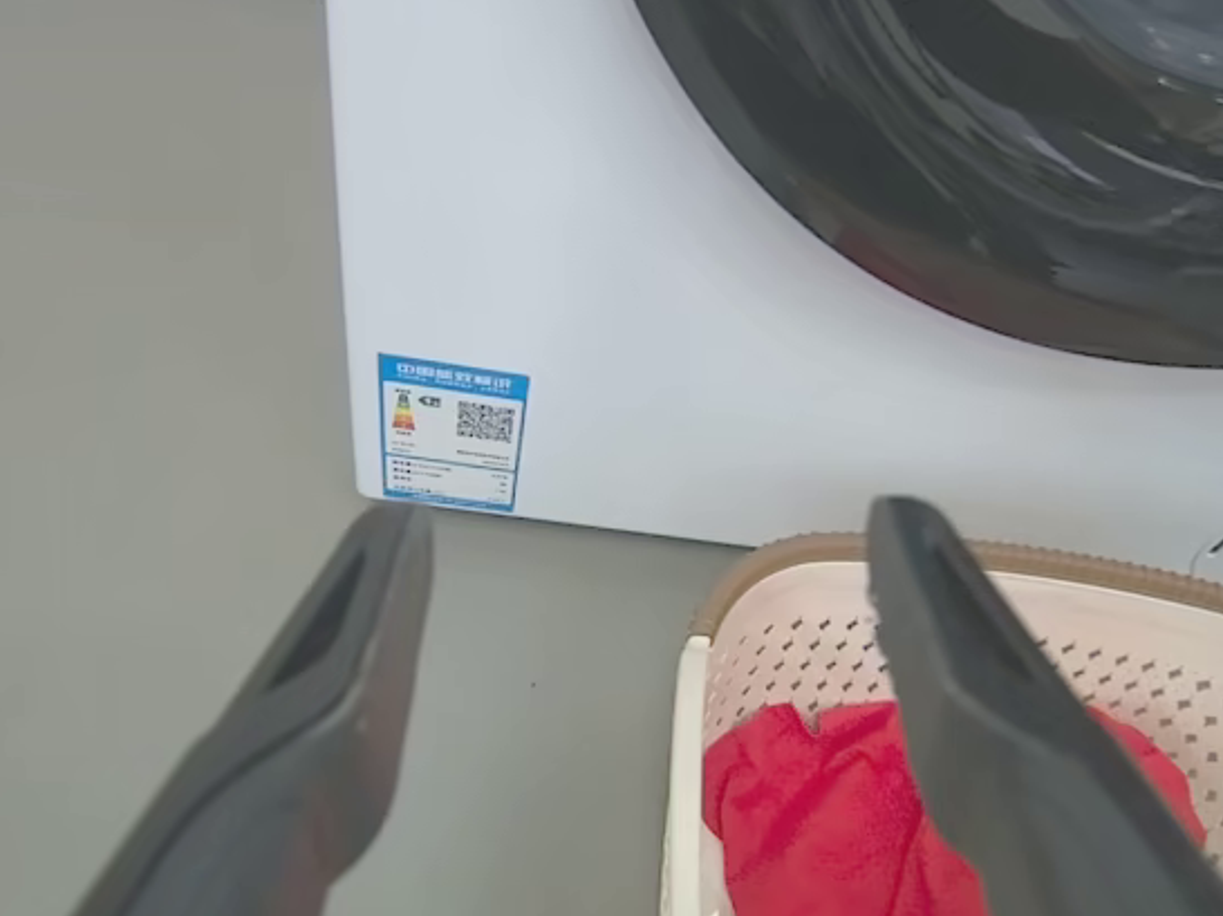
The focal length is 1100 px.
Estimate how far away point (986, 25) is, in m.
0.37
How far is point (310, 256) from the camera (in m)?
0.70
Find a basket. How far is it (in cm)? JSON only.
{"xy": [1172, 646], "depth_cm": 53.0}
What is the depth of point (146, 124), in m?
0.75
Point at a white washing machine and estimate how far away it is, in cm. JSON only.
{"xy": [1163, 63], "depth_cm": 38.7}
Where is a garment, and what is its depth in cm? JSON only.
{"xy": [854, 892], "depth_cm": 49.0}
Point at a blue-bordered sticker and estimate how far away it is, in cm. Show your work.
Position in the image: (455, 410)
Endpoints: (382, 425), (520, 443)
Size in the image = sqrt((520 - 382)**2 + (443 - 425)**2) = 139 px
Physical size ~ 7.0 cm
Distance from the camera = focal length * physical size / size in the image = 1100 * 7.0 / 139 = 55.4 cm
